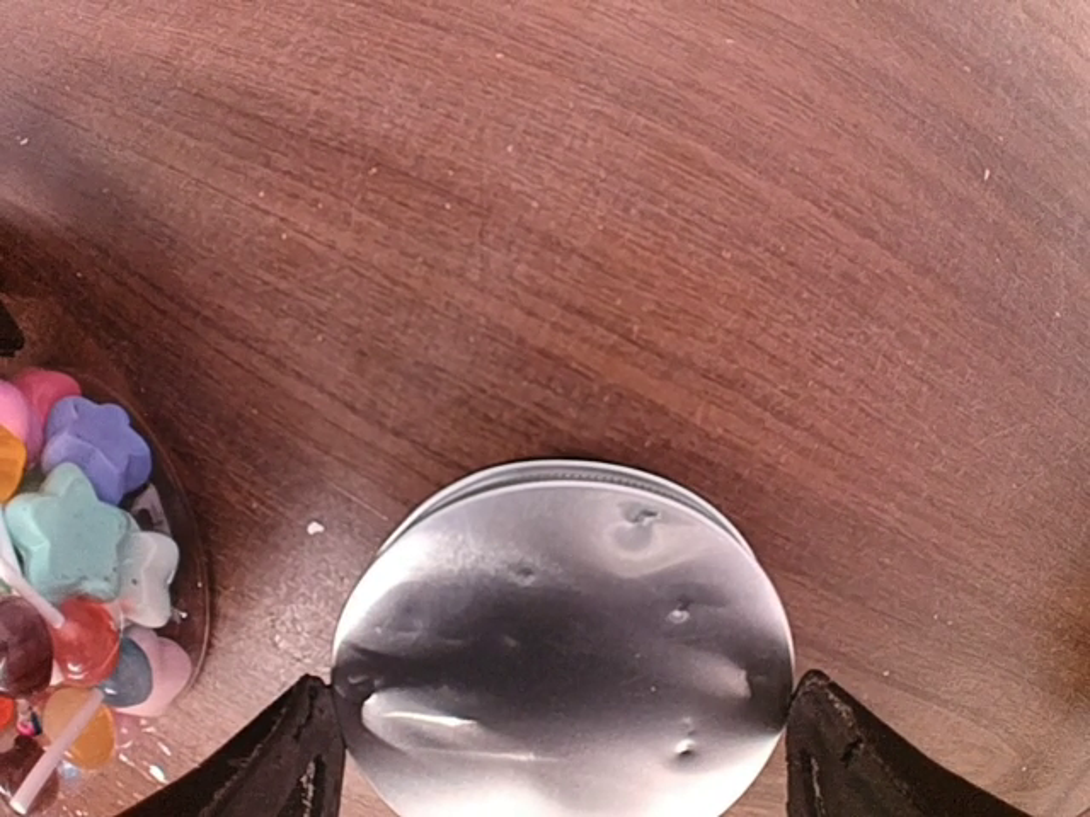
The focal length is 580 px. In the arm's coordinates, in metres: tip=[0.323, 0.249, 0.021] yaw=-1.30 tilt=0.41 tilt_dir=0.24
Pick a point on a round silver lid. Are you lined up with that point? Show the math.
Round silver lid: pixel (562, 647)
Where the gripper would land: (562, 713)
Gap right in the picture ~ 0.000 m
Gap up in the picture ~ 0.016 m
Picture right, in the arm's axes = (cos(yaw), sin(yaw)) = (cos(-1.30), sin(-1.30)) = (0.267, -0.964)
Picture up, in the arm's axes = (-sin(yaw), cos(yaw)) = (0.964, 0.267)
Move = gap right * picture right + gap up * picture up = 0.000 * (0.267, -0.964) + 0.016 * (0.964, 0.267) = (0.015, 0.004) m
Goal = tip + move = (0.323, 0.249) + (0.015, 0.004) = (0.338, 0.253) m
Length of the move = sqrt(0.015**2 + 0.004**2) = 0.016 m
Lined up (within 0.02 m)? 0.016 < 0.02, so yes
